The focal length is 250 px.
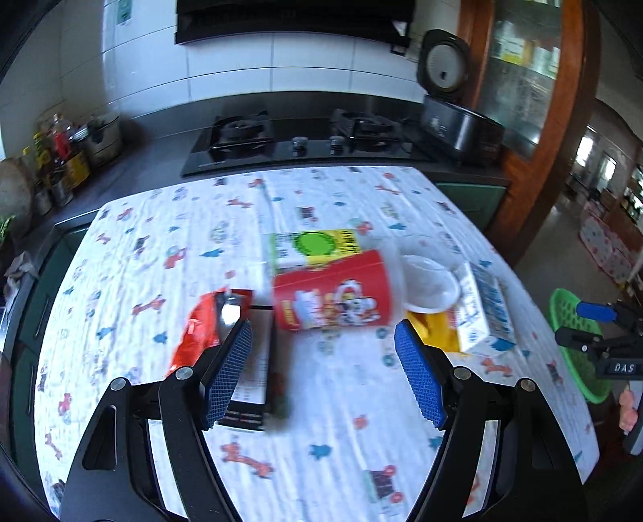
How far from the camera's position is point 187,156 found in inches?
23.29

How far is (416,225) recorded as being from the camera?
1.310 ft

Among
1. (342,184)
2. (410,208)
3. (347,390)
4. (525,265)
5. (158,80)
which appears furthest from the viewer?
(525,265)

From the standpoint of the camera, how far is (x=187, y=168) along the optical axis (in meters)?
0.527

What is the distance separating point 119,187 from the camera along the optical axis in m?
0.479

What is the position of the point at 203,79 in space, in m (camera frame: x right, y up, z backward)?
(-0.453, 0.682, -0.672)

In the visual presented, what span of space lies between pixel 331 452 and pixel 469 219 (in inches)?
35.93

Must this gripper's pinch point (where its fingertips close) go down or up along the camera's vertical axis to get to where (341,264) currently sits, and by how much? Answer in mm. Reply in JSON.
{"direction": "up", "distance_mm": 30}

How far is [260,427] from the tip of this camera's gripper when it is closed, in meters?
0.120

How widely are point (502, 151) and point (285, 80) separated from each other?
92.5 cm

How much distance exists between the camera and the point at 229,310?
0.214 meters

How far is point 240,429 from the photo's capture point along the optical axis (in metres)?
0.161

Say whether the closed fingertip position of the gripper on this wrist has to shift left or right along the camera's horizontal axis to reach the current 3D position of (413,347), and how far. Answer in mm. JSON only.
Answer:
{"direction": "right", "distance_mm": 38}

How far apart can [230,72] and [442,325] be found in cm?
101.9

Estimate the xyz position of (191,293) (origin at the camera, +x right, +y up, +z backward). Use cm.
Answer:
(-16.2, -4.2, -27.1)

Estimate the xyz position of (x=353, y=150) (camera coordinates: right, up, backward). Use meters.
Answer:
(0.085, 0.311, -0.660)

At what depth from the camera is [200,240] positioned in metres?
0.337

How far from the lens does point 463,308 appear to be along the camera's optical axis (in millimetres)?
242

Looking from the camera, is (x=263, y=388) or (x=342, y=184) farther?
(x=342, y=184)

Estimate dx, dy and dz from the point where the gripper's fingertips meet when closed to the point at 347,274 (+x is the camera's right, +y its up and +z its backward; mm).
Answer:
(21, 22, -86)

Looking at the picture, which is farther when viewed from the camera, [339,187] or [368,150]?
[368,150]

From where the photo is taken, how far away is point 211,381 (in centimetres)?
7.1

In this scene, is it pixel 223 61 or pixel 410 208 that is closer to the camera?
pixel 410 208

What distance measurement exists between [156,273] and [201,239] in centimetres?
8.7

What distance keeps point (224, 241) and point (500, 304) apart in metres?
0.380

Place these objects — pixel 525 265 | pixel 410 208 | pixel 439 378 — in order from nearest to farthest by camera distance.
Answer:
pixel 439 378 < pixel 410 208 < pixel 525 265

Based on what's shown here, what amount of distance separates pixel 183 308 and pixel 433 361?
0.271m
